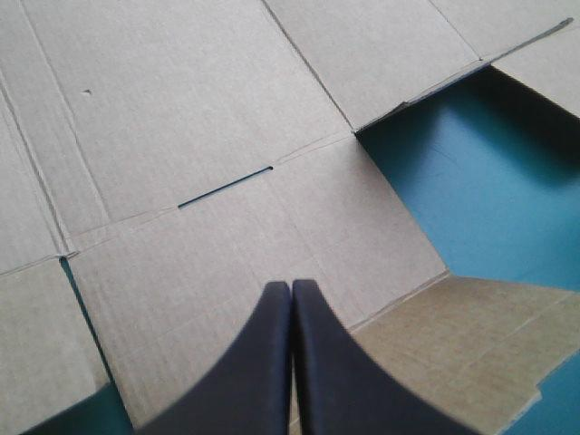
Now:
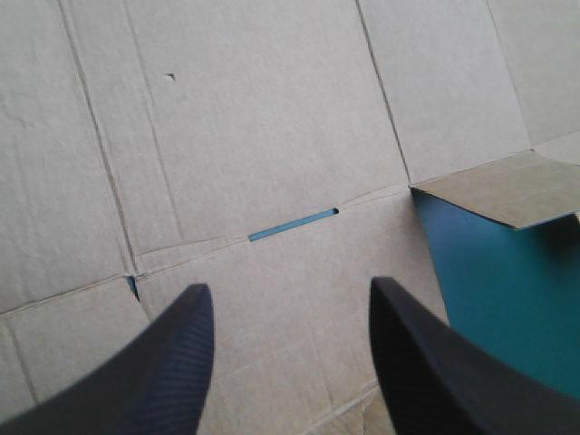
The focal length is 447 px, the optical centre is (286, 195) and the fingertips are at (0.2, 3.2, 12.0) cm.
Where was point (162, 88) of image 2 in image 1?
[80, 102]
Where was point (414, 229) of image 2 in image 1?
[367, 169]
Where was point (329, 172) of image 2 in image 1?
[256, 136]
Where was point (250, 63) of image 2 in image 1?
[160, 65]
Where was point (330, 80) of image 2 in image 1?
[243, 60]
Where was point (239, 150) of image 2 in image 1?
[159, 135]
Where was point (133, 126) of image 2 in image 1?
[57, 136]
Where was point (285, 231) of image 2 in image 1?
[216, 194]
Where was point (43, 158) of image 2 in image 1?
out of view
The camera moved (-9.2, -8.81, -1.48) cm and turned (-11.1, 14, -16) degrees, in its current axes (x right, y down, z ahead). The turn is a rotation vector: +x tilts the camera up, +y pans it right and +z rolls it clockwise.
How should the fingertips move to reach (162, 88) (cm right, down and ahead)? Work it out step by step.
In image 1: (80, 102)
Lens distortion: small
Corrected for the turn = (80, 102) rotated by (11.1, -14, 16) degrees = (-38, -103)
Parallax in x = -38 − 162 = -200 px
Pixels from centre = -38 − 286 = -324 px
Depth = (focal length × move right − pixels from centre × move ahead) / parallax = (447 × (-9.2) − (-324) × (-1.48)) / (-200) = (-4112.4 − 479.52) / (-200) = -4591.92 / (-200) = 23.0 cm
Right of the camera = (x − centre x) × depth / focal length = (162 − 286) × 23.0 / 447 = -6.4 cm
Down from the camera = (y − centre y) × depth / focal length = (88 − 195) × 23.0 / 447 = -5.5 cm
From the fingertips = (right, down, depth) − fingertips = (-6.4, -5.5, 23.0) − (0.2, 3.2, 12.0) = (-6.6, -8.7, 11.0) cm
Between the fingers? no
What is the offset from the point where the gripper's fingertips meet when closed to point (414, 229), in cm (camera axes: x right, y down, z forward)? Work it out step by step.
In image 1: (367, 169)
Lens distortion: small
Corrected for the turn = (367, 169) rotated by (11.1, -14, 16) degrees = (275, 90)
Parallax in x = 275 − 414 = -139 px
Pixels from centre = 275 − 286 = -11 px
Depth = (focal length × move right − pixels from centre × move ahead) / parallax = (447 × (-9.2) − (-11) × (-1.48)) / (-139) = (-4112.4 − 16.28) / (-139) = -4128.68 / (-139) = 29.7 cm
Right of the camera = (x − centre x) × depth / focal length = (414 − 286) × 29.7 / 447 = 8.5 cm
Down from the camera = (y − centre y) × depth / focal length = (229 − 195) × 29.7 / 447 = 2.3 cm
From the fingertips = (right, down, depth) − fingertips = (8.5, 2.3, 29.7) − (0.2, 3.2, 12.0) = (8.3, -0.9, 17.7) cm
Between the fingers? no
